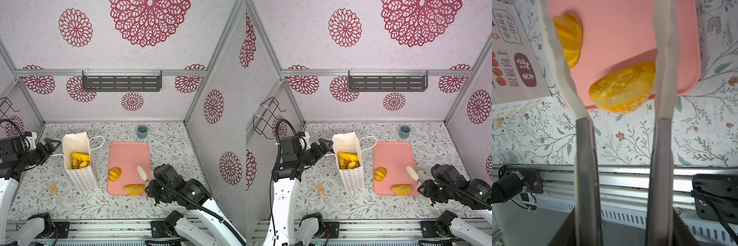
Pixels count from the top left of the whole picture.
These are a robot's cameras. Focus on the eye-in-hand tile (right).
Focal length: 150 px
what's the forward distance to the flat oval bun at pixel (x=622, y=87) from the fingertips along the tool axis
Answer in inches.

5.7 inches

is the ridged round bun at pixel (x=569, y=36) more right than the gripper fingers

no

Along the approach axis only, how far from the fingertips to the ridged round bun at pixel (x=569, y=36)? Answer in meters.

0.236 meters

